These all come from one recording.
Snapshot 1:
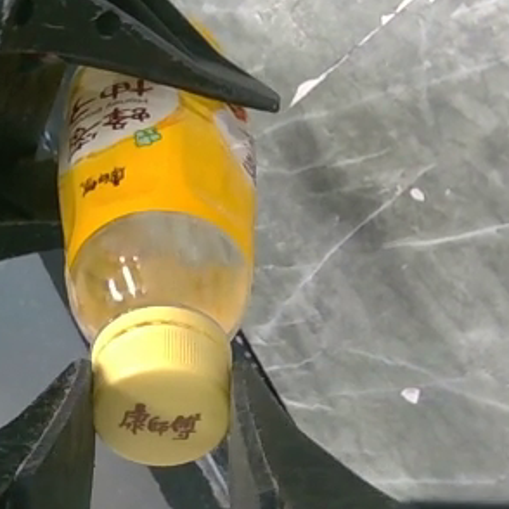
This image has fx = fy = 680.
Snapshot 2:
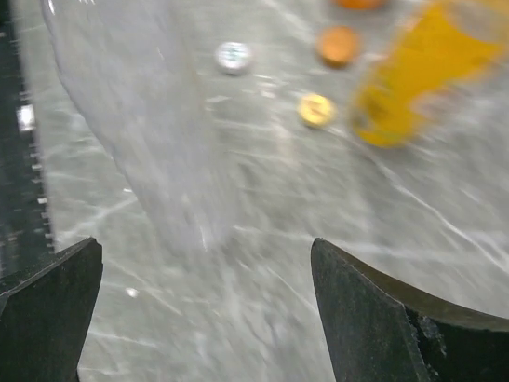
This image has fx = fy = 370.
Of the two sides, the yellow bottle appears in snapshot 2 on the right.
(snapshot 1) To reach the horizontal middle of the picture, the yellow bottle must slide right.
